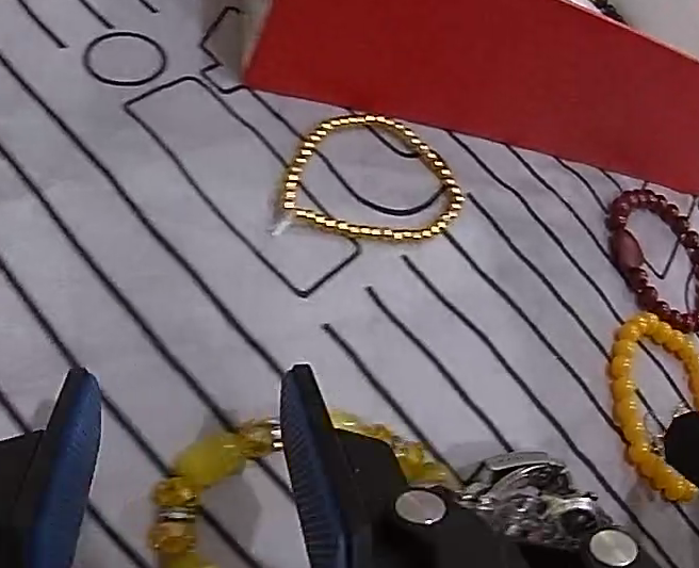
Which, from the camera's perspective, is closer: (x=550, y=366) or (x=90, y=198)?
(x=90, y=198)

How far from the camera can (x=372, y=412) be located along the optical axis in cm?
16.6

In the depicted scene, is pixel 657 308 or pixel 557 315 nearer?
pixel 557 315

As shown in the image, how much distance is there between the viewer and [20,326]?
0.445 ft

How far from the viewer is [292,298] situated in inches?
6.69

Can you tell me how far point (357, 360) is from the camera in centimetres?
17.0

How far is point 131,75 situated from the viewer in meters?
0.18

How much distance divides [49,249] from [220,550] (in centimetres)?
8.2

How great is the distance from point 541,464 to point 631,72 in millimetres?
130

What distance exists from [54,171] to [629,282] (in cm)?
20.1

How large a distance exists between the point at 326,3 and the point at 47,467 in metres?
0.14

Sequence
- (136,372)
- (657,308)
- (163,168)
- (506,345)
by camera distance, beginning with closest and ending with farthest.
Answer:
1. (136,372)
2. (163,168)
3. (506,345)
4. (657,308)

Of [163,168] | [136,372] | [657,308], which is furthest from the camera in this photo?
[657,308]

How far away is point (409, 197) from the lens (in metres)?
0.20

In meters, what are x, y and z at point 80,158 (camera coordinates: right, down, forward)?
(-0.071, -0.033, 0.161)

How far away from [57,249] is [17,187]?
21 millimetres

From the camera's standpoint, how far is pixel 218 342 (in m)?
0.16

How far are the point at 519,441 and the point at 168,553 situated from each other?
10.1cm

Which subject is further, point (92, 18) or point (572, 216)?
point (572, 216)

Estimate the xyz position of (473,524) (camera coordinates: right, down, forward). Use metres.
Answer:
(0.017, 0.031, 0.080)

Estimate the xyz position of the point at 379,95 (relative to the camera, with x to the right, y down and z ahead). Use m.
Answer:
(0.011, -0.060, 0.206)

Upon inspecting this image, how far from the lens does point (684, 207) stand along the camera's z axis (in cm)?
27.3

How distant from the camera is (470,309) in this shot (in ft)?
0.64
